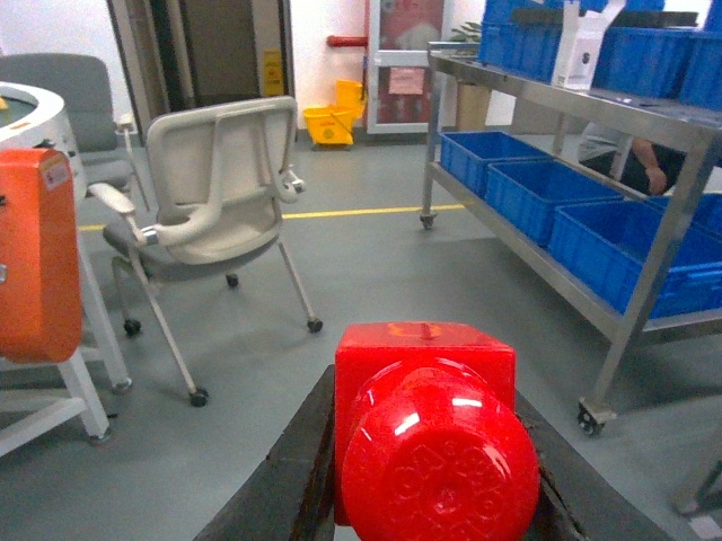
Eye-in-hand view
further back: the shelf at <564, 108> or pixel <33, 352> = shelf at <564, 108>
range to pixel <205, 404> (m) = 1.4
camera depth of pixel <604, 219> (m) = 1.5
spatial distance the red block at <429, 422> to pixel <31, 330> (m) = 1.1
camera distance difference pixel <31, 330> vs the red block at <429, 422> (m) = 0.8
